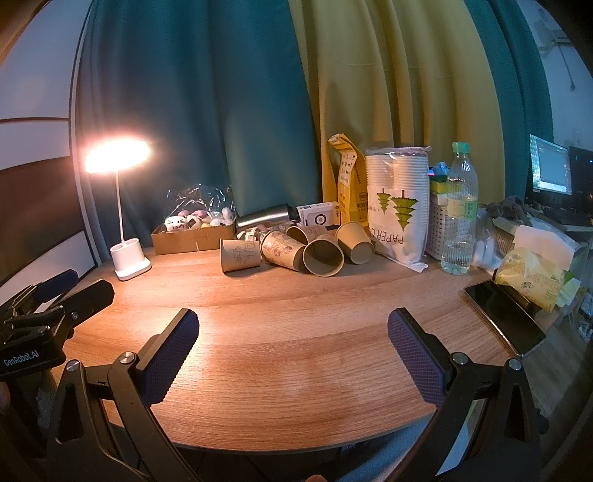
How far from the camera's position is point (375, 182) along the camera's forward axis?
437 mm

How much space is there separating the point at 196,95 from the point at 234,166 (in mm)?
270

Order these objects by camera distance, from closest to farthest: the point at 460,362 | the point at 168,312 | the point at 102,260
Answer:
the point at 460,362, the point at 168,312, the point at 102,260

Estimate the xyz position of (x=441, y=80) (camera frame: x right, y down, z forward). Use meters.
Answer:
(0.496, -0.545, 0.496)

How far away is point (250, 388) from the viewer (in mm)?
213

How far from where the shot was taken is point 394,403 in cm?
17.0

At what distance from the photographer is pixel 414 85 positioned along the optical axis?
20.03 inches

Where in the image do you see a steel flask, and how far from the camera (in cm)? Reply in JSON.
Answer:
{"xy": [265, 216], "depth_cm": 62.3}

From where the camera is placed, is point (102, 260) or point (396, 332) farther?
point (102, 260)

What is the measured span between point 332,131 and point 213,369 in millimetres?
595

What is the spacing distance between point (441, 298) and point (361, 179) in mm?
314

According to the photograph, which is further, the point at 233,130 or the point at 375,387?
the point at 233,130

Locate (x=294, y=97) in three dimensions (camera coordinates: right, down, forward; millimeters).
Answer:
(2, -409, 550)

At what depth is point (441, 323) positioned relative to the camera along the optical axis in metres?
0.26

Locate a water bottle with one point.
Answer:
(460, 211)

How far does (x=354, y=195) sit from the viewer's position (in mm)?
509

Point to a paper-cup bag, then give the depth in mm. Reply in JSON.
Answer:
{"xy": [398, 211], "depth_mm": 398}

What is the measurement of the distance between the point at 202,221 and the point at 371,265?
0.46 m

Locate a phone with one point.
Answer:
[502, 315]

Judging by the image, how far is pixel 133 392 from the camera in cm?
4.6

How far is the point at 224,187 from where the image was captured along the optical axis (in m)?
0.66
